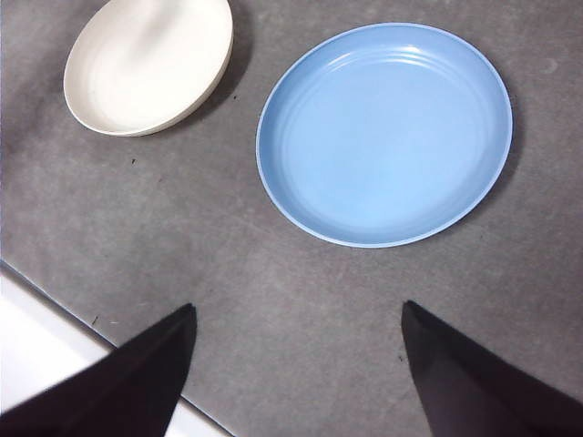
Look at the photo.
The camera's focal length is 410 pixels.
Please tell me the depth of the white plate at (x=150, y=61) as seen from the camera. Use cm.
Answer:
44.2 cm
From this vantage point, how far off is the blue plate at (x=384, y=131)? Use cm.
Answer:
34.8 cm
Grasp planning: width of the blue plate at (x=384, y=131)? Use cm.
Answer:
19.9 cm
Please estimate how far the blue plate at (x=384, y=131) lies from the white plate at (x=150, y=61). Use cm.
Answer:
26.7 cm
